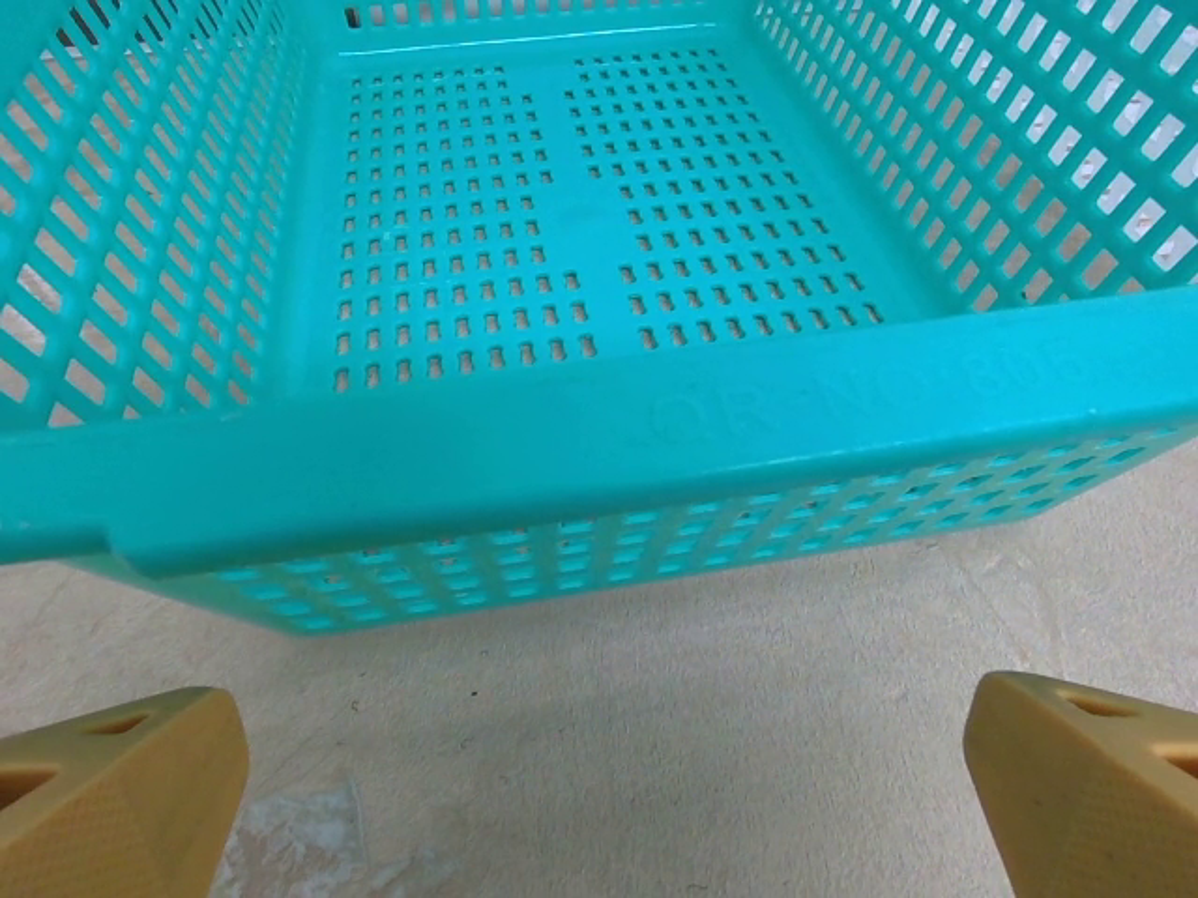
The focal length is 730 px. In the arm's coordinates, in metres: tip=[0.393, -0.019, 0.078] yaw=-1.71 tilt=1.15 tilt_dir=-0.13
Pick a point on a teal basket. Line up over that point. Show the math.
Teal basket: pixel (414, 309)
Spot straight below the gripper: (597, 825)
Gap right in the picture ≈ -0.057 m
Gap up in the picture ≈ 0.143 m
Picture right, in the arm's axes = (cos(yaw), sin(yaw)) = (cos(-1.71), sin(-1.71)) = (-0.139, -0.990)
Picture up, in the arm's axes = (-sin(yaw), cos(yaw)) = (0.990, -0.139)
Move = gap right × picture right + gap up × picture up = -0.057 × (-0.139, -0.990) + 0.143 × (0.990, -0.139) = (0.149, 0.037) m
Goal = tip + move = (0.393, -0.019) + (0.149, 0.037) = (0.542, 0.018) m
Length of the move = √(0.149² + 0.037²) = 0.154 m
Lined up before the move (within 0.02 m)? 0.154 ≥ 0.02, so no
